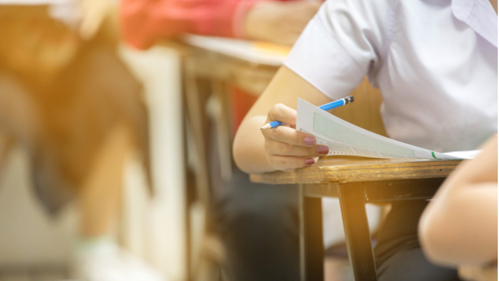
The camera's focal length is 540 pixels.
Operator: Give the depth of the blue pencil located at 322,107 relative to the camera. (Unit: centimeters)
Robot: The blue pencil located at 322,107 has a depth from the camera of 82.1 centimeters.
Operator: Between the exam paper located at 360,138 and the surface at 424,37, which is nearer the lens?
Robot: Between the surface at 424,37 and the exam paper located at 360,138, the one more in the foreground is the exam paper located at 360,138.
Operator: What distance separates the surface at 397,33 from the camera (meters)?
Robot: The distance from the camera to the surface at 397,33 is 1.024 meters.
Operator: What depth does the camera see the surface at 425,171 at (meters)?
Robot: The distance between the lens and the surface at 425,171 is 0.749 meters.
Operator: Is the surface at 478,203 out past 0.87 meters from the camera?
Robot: no
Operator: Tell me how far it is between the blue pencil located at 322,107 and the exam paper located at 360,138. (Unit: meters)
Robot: Measured in 3D, the distance from the blue pencil located at 322,107 to the exam paper located at 360,138 is 0.094 meters.
